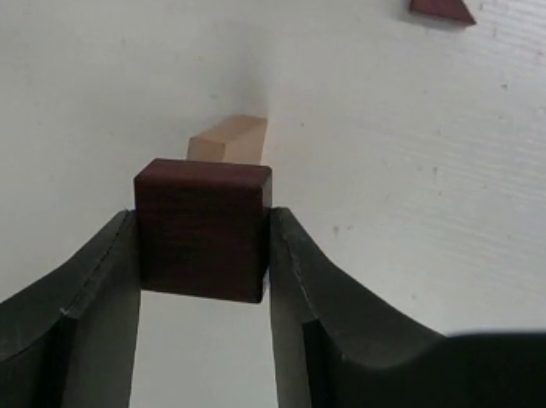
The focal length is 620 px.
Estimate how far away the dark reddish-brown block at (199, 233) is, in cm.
14.7
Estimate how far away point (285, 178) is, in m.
0.321
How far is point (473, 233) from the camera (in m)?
0.303
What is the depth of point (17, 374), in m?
0.063
